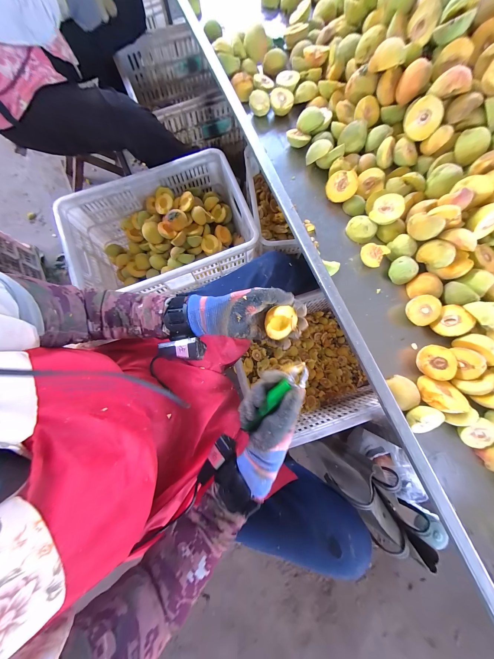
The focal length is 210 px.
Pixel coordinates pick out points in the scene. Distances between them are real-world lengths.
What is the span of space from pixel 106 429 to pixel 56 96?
3.011 ft

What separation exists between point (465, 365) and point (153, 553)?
57.0cm

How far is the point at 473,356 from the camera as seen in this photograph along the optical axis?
375 millimetres

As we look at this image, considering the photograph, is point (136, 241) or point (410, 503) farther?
point (136, 241)

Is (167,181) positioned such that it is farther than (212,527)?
Yes

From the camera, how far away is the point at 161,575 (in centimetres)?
24.1

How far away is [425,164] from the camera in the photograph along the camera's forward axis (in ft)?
1.48

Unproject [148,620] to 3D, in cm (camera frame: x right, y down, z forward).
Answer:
(-9.8, 28.8, 20.9)

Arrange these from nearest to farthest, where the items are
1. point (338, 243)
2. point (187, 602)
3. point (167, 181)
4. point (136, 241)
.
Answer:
1. point (187, 602)
2. point (338, 243)
3. point (167, 181)
4. point (136, 241)

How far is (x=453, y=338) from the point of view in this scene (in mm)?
411

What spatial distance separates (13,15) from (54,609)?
1079mm

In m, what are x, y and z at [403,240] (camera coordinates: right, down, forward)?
(0.324, -0.183, 0.436)

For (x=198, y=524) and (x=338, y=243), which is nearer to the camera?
(x=198, y=524)

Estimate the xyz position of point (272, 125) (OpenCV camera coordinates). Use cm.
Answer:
(6.4, -51.7, 53.7)

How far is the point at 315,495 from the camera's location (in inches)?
15.81

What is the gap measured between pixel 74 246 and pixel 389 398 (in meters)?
0.90

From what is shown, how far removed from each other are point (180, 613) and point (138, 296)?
1.262 ft

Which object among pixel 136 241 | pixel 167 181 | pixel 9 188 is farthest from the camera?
pixel 9 188

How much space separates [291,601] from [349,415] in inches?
27.42

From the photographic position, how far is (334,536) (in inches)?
13.65

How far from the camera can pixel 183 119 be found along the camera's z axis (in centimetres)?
79.0

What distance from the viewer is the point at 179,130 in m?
0.76

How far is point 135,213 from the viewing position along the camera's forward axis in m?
0.73
